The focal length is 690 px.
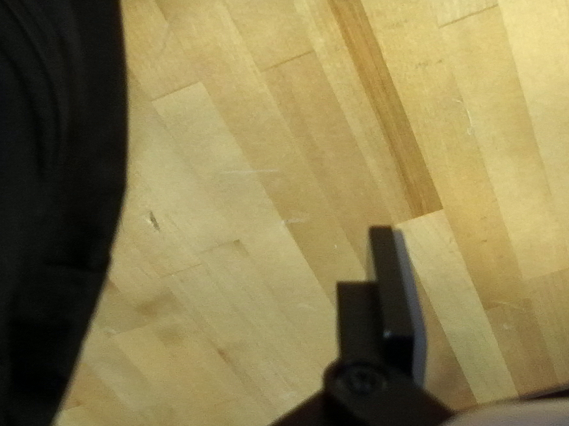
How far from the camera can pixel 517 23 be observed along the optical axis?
1.011ft

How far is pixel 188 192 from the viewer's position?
37.1 centimetres

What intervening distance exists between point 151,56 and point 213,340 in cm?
19.8

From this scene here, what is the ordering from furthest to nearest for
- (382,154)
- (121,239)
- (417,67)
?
1. (121,239)
2. (382,154)
3. (417,67)

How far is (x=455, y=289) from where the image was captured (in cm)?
41.0

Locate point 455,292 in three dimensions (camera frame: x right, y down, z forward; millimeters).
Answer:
(105, 49, 411)

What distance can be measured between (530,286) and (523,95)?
0.132 meters

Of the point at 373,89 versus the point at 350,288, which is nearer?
the point at 350,288

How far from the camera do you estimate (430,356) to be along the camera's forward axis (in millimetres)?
447

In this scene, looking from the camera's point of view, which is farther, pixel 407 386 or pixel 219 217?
pixel 219 217

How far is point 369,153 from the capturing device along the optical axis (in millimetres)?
353

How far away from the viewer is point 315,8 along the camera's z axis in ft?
1.006

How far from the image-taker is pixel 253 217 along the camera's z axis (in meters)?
0.380

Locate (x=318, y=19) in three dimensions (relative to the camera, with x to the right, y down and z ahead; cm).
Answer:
(1.6, -8.9, 31.0)

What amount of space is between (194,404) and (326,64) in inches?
10.84

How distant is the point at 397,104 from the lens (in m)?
0.334

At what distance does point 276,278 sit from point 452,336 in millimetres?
124

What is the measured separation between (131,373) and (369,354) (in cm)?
38.3

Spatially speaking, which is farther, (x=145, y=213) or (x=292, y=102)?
(x=145, y=213)

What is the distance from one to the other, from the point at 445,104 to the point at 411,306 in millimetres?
238

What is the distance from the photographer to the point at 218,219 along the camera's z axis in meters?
0.382

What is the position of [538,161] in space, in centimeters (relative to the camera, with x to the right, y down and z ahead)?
(13.5, -2.7, 35.3)

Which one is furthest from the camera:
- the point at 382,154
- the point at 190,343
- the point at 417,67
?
the point at 190,343
